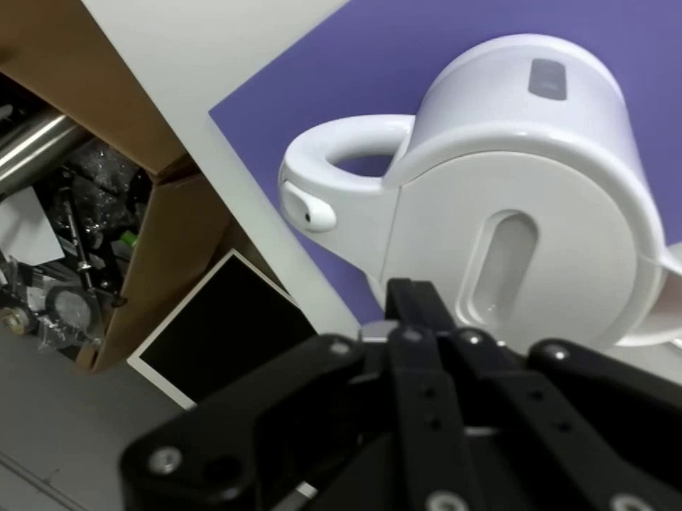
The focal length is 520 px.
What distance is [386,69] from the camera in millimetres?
376

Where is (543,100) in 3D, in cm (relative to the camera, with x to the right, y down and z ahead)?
(8.4, -6.4, 22.0)

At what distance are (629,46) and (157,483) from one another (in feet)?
1.182

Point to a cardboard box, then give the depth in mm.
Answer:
(174,233), 969 mm

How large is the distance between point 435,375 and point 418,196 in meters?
0.127

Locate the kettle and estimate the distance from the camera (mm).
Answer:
(543, 213), 205 mm

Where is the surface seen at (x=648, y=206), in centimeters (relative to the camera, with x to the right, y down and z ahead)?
(11.4, -1.8, 19.9)

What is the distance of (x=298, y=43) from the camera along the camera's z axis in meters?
0.385

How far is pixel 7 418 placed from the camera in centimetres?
98.6

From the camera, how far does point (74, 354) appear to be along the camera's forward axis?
1114 millimetres

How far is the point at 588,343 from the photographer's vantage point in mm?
230

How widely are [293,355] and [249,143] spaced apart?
0.347 m

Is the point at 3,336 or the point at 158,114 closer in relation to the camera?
the point at 158,114

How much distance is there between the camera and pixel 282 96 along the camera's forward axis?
1.341 ft

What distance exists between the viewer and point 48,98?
78.9 cm

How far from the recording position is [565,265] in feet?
0.697

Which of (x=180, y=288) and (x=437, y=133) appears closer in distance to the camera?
(x=437, y=133)

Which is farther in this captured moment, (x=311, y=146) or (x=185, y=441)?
(x=311, y=146)

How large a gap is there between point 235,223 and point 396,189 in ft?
3.963
